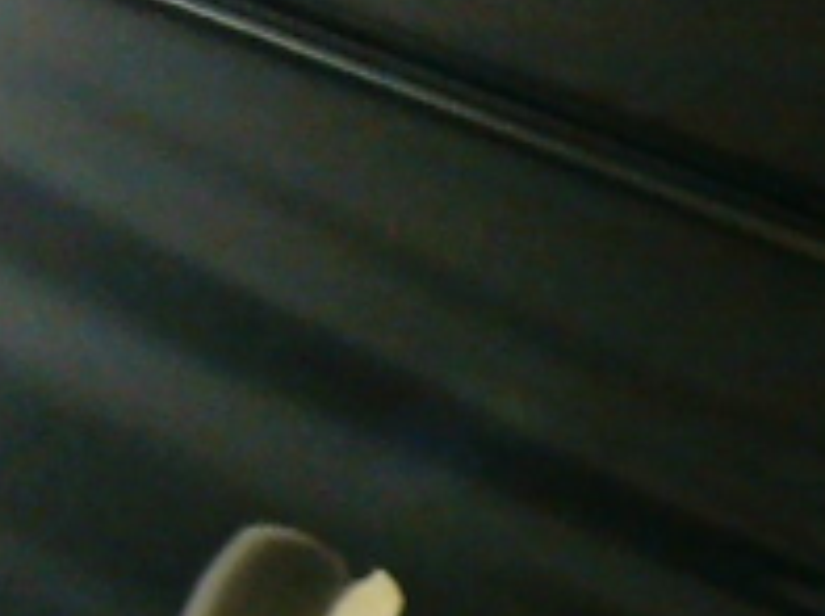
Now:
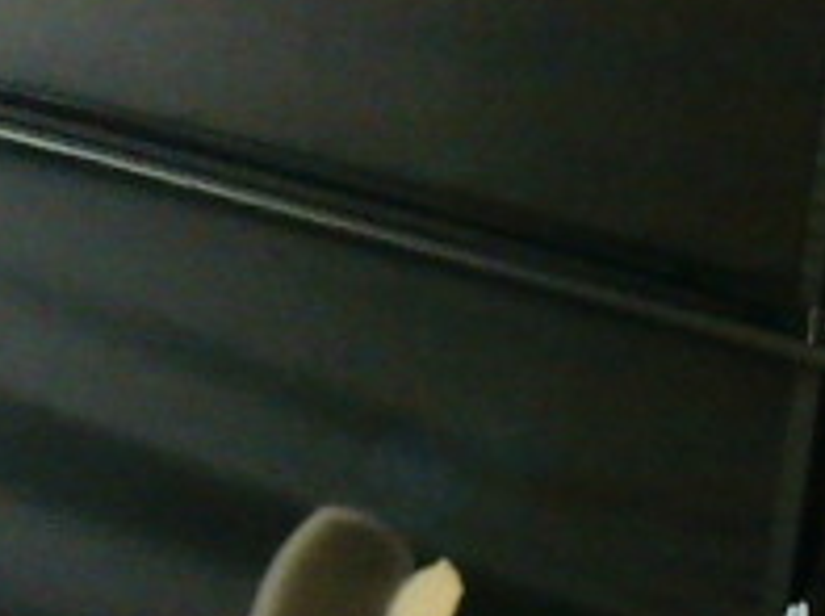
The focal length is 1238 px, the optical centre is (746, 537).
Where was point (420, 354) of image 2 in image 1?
[544, 251]
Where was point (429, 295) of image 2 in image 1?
[557, 196]
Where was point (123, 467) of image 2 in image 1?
[259, 334]
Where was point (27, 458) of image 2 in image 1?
[170, 318]
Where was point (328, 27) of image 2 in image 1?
out of view
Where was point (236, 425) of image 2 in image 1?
[367, 304]
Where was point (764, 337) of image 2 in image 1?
out of view
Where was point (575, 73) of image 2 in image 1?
out of view
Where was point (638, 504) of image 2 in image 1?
[735, 412]
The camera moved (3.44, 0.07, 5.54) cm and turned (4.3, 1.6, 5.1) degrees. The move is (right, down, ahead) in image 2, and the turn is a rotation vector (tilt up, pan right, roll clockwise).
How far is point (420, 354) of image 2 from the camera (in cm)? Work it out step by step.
In image 1: (544, 251)
Lens distortion: small
With the camera's turn undone = (544, 251) rotated by (-4.3, -1.6, -5.1) degrees = (491, 366)
Disparity in x = 491 - 420 = 71 px
Pixels from centre = 491 - 746 = -255 px
Depth = (focal length × move right - pixels from centre × move ahead) / disparity = (1238 × 3.44 - (-255) × 5.54) / 71 = (4258.72 - (-1412.7)) / 71 = 5671.42 / 71 = 79.9 cm
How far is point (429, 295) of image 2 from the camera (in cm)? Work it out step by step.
In image 1: (557, 196)
Lens distortion: small
With the camera's turn undone = (557, 196) rotated by (-4.3, -1.6, -5.1) degrees = (500, 312)
Disparity in x = 500 - 429 = 71 px
Pixels from centre = 500 - 746 = -246 px
Depth = (focal length × move right - pixels from centre × move ahead) / disparity = (1238 × 3.44 - (-246) × 5.54) / 71 = (4258.72 - (-1362.84)) / 71 = 5621.56 / 71 = 79.2 cm
